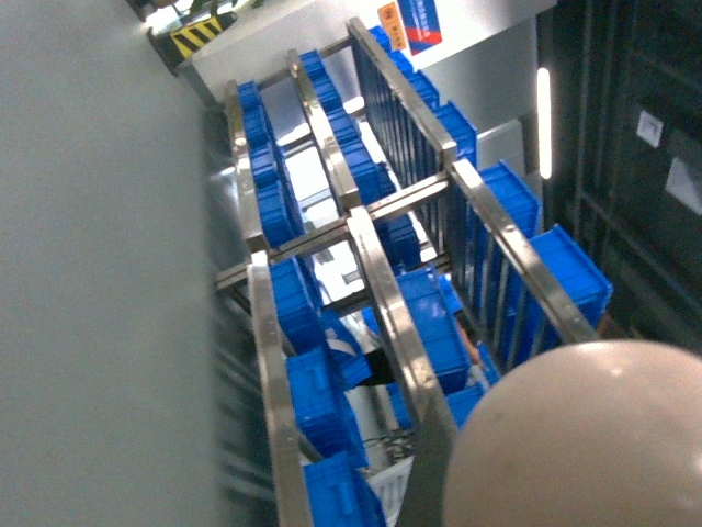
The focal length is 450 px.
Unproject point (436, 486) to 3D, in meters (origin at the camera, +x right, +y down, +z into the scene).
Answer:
(0.018, 0.051, 0.106)

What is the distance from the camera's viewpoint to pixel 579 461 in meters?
0.078

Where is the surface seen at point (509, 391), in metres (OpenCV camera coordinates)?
(0.034, 0.027, 0.101)

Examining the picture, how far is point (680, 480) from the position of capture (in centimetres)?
7.0

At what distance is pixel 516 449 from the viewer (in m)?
0.086

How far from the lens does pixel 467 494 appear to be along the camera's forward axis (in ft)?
0.289

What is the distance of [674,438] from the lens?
7.4 cm

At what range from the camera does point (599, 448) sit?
0.256ft

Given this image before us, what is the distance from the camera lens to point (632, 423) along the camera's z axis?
0.078 m

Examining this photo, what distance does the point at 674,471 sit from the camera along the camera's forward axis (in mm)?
71

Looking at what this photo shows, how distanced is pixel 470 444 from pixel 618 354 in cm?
3.6

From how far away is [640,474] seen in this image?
7.2 centimetres

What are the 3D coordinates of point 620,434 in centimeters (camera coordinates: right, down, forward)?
(4.6, 2.8, 7.8)
